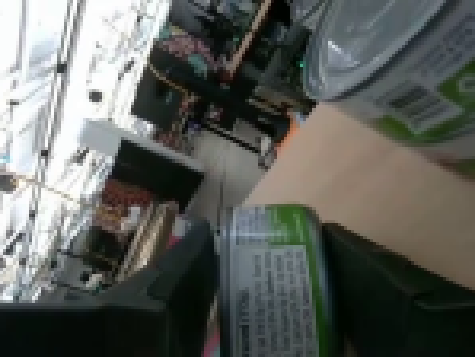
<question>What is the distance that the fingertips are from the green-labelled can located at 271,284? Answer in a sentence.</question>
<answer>Measured from the fingertips, the green-labelled can located at 271,284 is 2.7 cm away.</answer>
